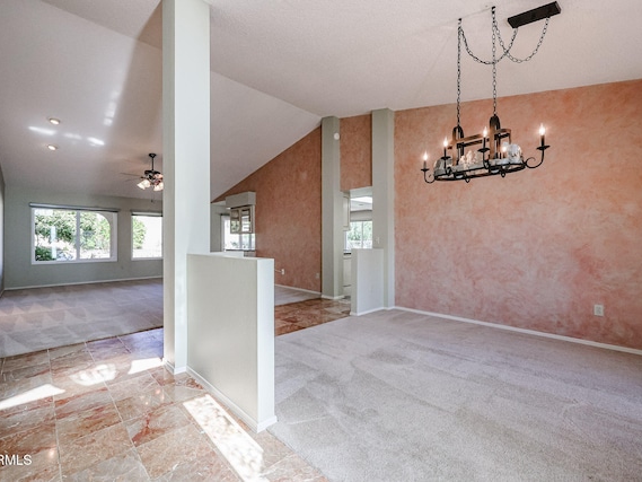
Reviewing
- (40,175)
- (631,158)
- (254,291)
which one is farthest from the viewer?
(40,175)

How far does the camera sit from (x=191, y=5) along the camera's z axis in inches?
103

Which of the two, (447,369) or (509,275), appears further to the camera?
(509,275)

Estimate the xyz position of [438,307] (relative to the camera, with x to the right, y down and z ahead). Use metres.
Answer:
(1.78, 1.01, 4.62)

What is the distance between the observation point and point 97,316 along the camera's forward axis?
4.28 m

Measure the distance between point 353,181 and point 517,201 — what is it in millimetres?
2586

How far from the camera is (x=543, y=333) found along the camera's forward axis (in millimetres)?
3749

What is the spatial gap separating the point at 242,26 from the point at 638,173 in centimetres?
436

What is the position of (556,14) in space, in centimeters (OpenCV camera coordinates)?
(194, -188, 254)

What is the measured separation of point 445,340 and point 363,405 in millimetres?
1830

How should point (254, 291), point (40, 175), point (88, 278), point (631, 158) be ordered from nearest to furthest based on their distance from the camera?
point (254, 291) → point (631, 158) → point (40, 175) → point (88, 278)

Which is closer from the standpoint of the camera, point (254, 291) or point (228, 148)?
point (254, 291)

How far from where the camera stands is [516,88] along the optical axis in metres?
3.76

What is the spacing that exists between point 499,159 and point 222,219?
844 centimetres

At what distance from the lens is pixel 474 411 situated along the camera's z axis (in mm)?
2074

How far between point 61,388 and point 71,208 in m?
6.81

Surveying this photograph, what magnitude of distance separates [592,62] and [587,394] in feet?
10.3

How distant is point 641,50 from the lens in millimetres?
2851

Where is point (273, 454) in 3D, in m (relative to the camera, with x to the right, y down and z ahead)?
(-0.26, 1.15, 1.60)

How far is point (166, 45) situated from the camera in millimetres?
2670

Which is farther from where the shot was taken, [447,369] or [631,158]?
[631,158]

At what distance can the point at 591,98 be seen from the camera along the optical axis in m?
3.45

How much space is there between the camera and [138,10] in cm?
282
